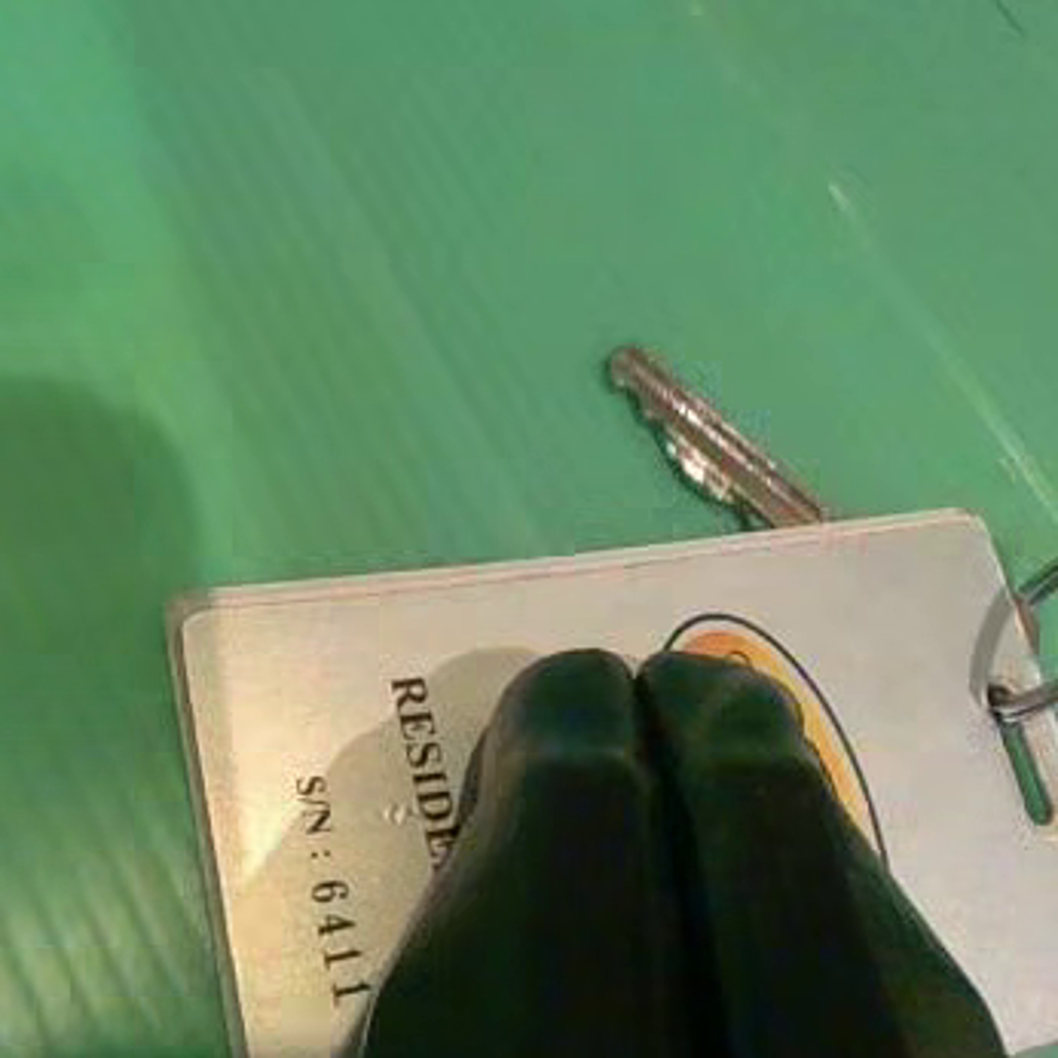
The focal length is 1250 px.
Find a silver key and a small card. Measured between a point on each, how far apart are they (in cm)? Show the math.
Silver key: at (713, 454), depth ≈ 14.0 cm
Small card: at (337, 698), depth ≈ 11.2 cm
Offset across the image ≈ 4.6 cm
Depth offset = 14.0 − 11.2 = 2.8 cm
Total distance = √(offset across the image² + depth offset²) = √(4.6² + 2.8²) = 5.4 cm
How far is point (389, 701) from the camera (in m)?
0.114
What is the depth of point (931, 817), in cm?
12.9
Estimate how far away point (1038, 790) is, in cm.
13.5
